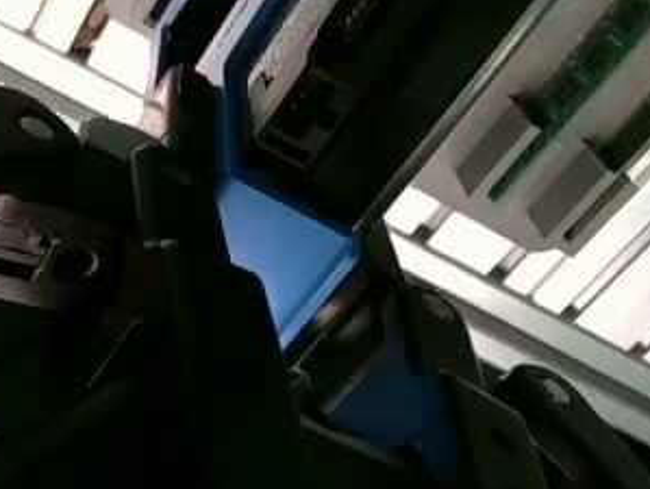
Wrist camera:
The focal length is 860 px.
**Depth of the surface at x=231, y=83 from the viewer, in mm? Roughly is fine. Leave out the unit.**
152

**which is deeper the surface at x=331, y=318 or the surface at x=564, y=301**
surface at x=564, y=301

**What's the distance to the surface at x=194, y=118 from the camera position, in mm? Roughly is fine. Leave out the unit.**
144

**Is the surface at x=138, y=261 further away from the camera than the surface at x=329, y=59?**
nope

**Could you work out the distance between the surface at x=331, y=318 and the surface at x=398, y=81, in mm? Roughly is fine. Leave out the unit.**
38

